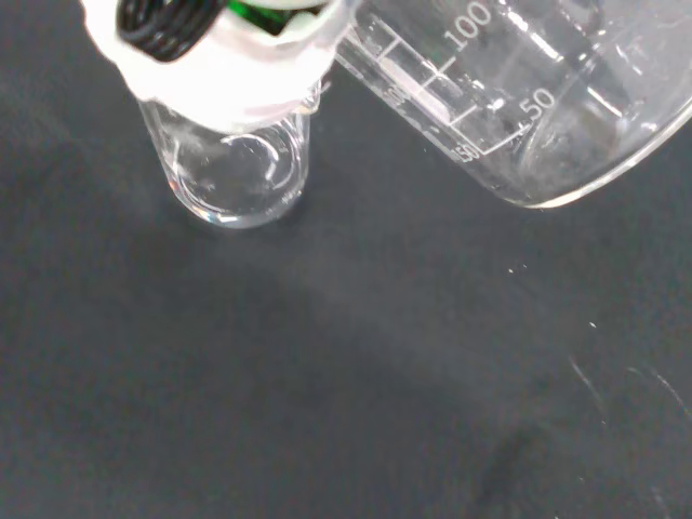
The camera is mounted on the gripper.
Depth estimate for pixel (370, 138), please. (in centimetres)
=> 31.9 cm
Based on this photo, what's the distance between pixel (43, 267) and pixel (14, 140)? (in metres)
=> 0.065 m
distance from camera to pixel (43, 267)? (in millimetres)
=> 281 mm
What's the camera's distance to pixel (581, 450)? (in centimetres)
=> 27.0 cm
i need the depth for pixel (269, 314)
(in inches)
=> 11.1 in
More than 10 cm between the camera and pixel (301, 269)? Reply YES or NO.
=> YES
